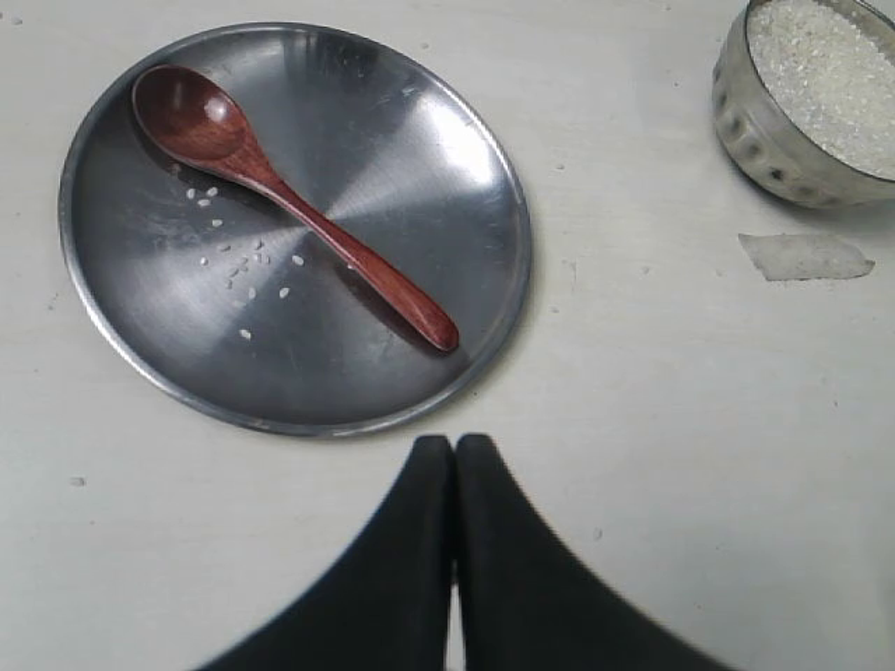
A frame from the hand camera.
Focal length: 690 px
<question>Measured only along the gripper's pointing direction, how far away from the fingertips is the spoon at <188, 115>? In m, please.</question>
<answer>~0.211m.</answer>
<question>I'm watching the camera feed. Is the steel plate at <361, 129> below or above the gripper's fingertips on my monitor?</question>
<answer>Above.</answer>
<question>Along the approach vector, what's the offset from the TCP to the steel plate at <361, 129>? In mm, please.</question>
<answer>~241mm.</answer>
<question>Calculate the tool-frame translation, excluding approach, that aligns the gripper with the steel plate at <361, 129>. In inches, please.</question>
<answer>Left by 1.7in, up by 1.4in.</answer>
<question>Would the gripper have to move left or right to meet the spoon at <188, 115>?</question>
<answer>Left.</answer>
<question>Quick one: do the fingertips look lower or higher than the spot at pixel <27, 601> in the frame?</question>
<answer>Higher.</answer>
